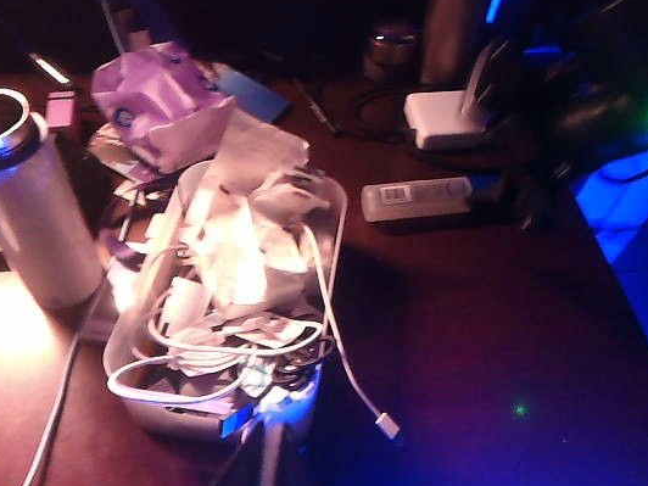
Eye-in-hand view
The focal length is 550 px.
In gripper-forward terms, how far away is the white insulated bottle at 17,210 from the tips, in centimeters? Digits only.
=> 28.1
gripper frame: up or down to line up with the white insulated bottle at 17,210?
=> down
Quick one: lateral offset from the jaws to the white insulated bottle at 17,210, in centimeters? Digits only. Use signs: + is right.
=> -21.4
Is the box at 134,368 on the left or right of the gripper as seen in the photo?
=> left
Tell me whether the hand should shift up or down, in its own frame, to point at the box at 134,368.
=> down
